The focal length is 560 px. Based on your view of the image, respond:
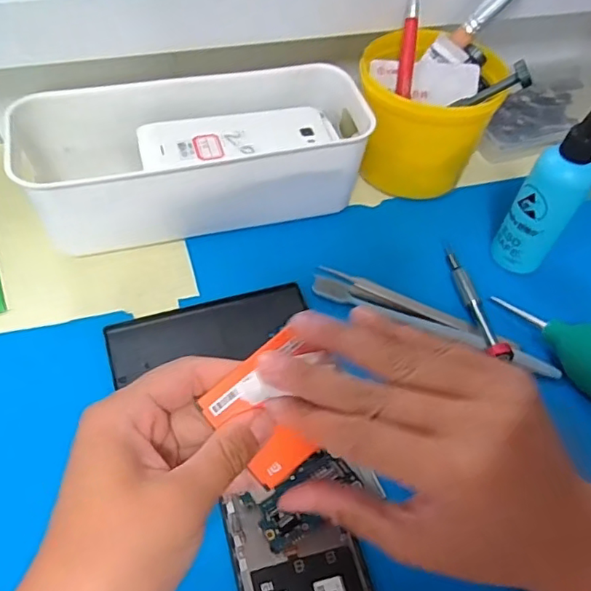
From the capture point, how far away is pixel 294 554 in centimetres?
29.1

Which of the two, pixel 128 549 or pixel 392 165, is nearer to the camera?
pixel 128 549

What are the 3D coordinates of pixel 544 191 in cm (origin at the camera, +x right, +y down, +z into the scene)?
(16.6, -6.8, 37.8)

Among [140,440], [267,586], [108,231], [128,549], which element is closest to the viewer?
[128,549]

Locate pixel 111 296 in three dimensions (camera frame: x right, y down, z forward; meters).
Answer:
(-0.130, 0.001, 0.391)

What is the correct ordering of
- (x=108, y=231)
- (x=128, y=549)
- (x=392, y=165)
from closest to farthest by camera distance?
(x=128, y=549) < (x=108, y=231) < (x=392, y=165)

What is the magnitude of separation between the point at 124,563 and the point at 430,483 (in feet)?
0.389

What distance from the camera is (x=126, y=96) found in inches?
17.77

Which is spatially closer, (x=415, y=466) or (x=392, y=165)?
(x=415, y=466)

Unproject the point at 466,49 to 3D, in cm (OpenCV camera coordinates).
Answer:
(13.3, -19.1, 44.8)

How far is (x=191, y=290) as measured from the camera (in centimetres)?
39.9

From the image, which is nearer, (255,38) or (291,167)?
(291,167)

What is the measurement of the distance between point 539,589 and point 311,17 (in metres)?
0.442

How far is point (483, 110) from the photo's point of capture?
40.9 cm

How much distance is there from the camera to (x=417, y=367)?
24.1cm

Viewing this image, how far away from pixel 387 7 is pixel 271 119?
13.1 centimetres

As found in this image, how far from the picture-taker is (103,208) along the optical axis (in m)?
0.381

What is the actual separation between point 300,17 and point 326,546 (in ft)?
1.352

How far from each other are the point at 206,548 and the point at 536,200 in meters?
0.305

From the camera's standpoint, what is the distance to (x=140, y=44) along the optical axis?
487 mm

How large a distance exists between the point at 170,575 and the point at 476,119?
1.177 ft

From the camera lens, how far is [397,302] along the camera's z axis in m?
0.401

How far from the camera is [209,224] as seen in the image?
0.417 metres
